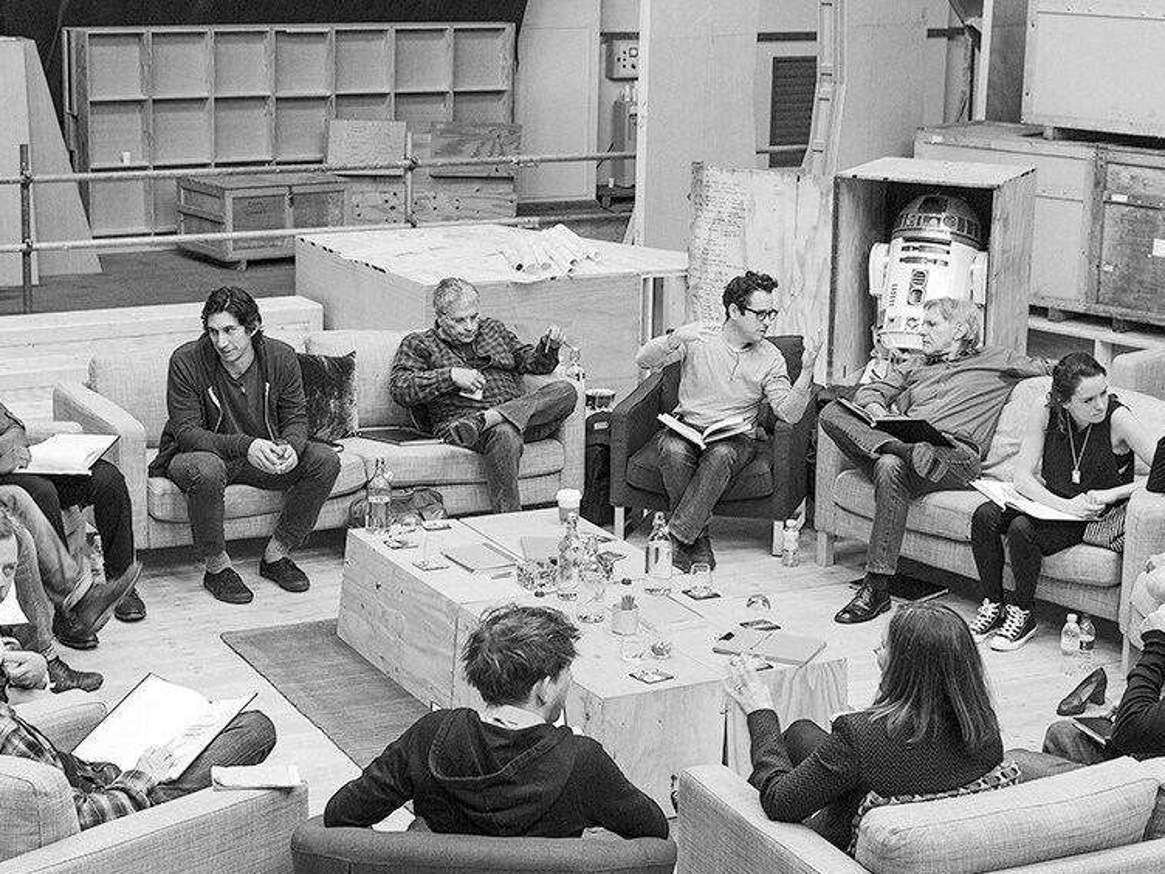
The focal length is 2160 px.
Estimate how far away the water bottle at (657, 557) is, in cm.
638.3
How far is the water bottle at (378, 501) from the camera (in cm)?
699.6
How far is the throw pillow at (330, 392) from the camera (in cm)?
790.2
